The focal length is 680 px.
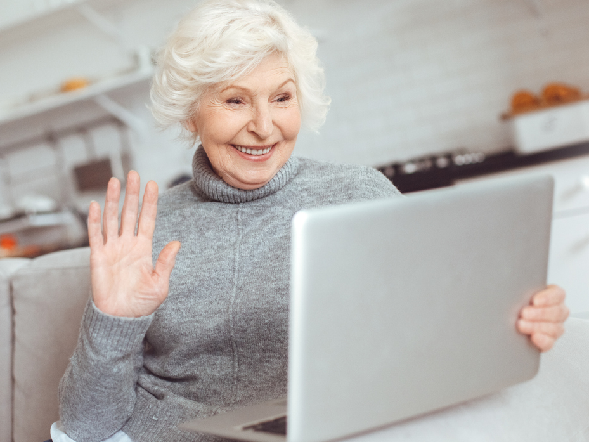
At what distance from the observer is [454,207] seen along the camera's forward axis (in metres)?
0.69

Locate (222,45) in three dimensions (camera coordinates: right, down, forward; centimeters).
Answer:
(-13, -31, 122)

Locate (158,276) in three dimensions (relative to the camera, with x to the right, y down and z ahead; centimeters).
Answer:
(-20, 8, 102)

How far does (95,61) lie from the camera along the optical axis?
3.68 meters

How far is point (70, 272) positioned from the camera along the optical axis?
5.17 feet

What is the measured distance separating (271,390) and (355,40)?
2.12 m

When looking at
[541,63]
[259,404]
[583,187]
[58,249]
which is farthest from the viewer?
[58,249]

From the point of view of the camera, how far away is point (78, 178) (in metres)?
3.62

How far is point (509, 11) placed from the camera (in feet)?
8.71

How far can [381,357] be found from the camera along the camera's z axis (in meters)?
0.68

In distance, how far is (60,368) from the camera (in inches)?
59.7

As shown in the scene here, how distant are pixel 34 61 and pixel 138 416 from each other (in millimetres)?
3150

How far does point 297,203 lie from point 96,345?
0.45 m

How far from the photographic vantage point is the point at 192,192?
1.41m

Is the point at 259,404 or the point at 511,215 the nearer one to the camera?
the point at 511,215

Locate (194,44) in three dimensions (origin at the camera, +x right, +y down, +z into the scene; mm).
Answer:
(-182, -323, 1256)

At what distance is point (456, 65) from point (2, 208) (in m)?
2.47

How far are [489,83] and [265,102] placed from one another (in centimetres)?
174

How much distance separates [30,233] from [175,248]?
122 inches

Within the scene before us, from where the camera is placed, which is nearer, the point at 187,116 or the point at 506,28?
the point at 187,116

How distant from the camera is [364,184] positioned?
4.17ft

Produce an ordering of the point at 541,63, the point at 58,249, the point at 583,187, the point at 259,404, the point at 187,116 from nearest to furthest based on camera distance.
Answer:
1. the point at 259,404
2. the point at 187,116
3. the point at 583,187
4. the point at 541,63
5. the point at 58,249

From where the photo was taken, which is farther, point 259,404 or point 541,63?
point 541,63
